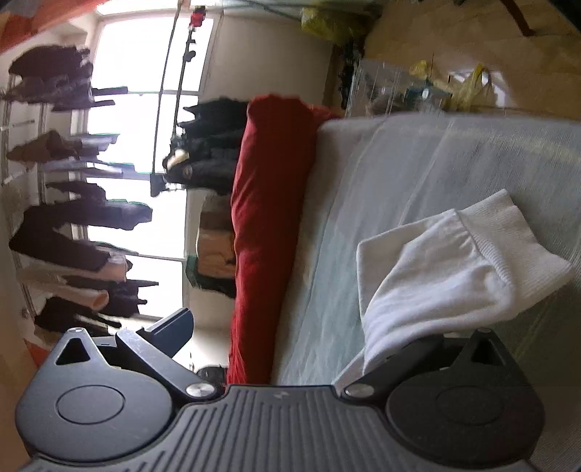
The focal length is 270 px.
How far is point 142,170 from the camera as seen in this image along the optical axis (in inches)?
82.15

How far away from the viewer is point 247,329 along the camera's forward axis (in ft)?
2.152

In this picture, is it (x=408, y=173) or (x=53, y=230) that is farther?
(x=53, y=230)

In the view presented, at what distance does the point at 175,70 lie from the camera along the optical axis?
66.86 inches

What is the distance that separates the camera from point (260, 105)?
1.569 feet

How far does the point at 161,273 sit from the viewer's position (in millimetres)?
2541

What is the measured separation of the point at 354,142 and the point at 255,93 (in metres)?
1.943

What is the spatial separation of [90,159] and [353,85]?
1772 mm

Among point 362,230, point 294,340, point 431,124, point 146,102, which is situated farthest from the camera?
point 146,102

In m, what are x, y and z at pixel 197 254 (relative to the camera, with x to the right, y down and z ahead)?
(-0.576, 0.031, 1.815)

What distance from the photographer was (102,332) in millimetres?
1622

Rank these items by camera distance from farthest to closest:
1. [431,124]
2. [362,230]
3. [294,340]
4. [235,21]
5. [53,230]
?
[235,21] > [53,230] > [294,340] > [362,230] > [431,124]

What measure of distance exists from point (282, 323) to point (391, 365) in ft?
1.726

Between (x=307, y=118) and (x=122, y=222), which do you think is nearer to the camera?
(x=307, y=118)

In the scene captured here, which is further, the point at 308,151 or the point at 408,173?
the point at 308,151

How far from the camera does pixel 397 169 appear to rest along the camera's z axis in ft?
0.718

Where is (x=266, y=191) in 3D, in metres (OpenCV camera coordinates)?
(-0.029, -0.118, 0.545)

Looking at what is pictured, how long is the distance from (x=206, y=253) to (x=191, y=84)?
4.517 ft

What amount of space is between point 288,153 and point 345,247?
29.4 centimetres

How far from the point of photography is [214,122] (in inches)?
63.21

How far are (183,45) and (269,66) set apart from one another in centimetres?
72.3

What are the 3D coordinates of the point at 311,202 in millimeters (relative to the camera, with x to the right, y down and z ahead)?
(55, -83, 476)

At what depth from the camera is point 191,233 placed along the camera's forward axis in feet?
7.733
